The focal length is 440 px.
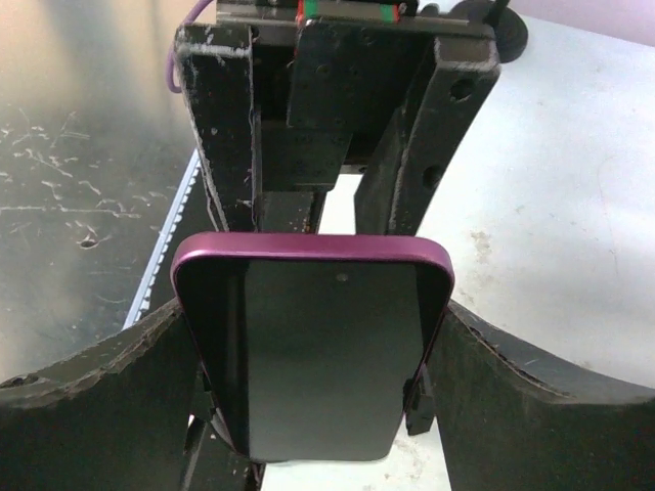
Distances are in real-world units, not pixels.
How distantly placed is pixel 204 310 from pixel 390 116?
0.323 feet

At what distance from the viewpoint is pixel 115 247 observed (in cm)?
39.1

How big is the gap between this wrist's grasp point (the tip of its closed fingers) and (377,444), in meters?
0.067

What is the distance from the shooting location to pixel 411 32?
0.427ft

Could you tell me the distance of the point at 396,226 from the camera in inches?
6.61

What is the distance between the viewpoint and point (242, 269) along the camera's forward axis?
104 millimetres

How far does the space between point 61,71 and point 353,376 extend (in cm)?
51.0

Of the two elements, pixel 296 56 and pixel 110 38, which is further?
pixel 110 38

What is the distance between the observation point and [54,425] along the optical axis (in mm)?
62

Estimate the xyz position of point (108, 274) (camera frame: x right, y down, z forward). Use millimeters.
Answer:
(-191, 26, 378)

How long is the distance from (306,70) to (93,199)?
341 millimetres

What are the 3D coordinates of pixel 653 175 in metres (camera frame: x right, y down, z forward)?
(0.387, -0.083, 0.530)

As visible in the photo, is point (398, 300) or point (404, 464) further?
point (404, 464)

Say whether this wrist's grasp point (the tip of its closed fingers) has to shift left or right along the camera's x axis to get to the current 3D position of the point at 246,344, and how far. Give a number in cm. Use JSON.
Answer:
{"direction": "left", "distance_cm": 1.8}

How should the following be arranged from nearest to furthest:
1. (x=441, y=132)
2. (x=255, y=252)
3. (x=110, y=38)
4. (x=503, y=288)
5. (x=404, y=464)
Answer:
(x=255, y=252), (x=441, y=132), (x=404, y=464), (x=503, y=288), (x=110, y=38)

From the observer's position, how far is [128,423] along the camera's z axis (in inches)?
3.37

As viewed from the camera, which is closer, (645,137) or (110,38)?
(110,38)

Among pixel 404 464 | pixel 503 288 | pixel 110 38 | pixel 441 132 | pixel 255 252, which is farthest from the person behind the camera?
pixel 110 38

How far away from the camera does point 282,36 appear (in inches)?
5.28

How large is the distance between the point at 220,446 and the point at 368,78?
0.296 metres

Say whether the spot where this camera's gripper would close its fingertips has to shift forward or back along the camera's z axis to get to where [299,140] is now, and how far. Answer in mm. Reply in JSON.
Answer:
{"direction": "forward", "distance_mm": 30}

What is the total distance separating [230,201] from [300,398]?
0.071 m

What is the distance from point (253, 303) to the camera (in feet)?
0.370

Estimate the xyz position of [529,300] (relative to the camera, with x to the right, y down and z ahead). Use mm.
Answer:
(195, 53, 431)

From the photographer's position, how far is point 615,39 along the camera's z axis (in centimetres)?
64.4

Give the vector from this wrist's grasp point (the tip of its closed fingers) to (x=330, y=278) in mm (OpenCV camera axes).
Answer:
(6, -10, -42)

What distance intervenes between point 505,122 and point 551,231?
151mm
